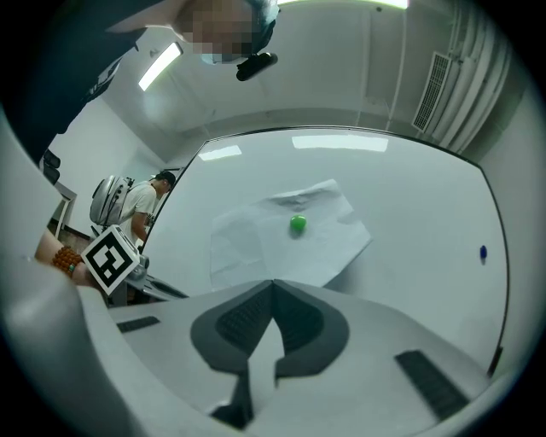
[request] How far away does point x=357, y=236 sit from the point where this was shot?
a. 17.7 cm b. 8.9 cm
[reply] a.
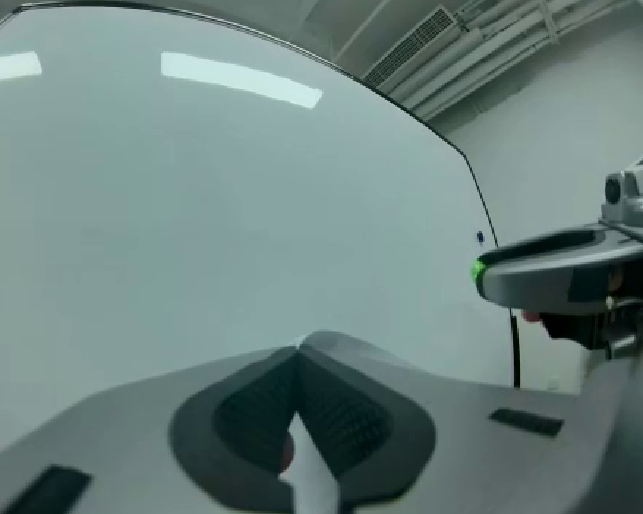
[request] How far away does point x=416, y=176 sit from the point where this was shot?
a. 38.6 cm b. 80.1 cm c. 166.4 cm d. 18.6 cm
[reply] a.
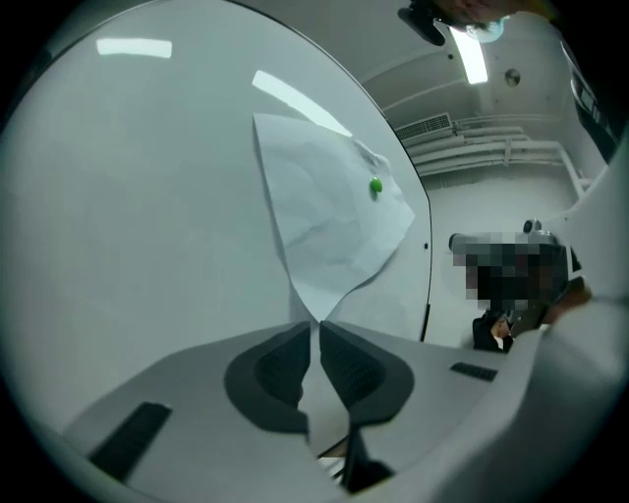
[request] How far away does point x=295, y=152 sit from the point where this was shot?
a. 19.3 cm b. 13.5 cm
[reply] b.
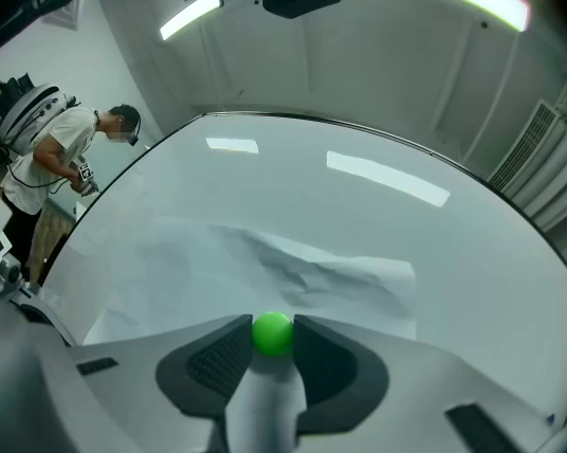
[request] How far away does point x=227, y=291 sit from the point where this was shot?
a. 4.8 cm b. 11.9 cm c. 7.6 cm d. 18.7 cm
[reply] b.
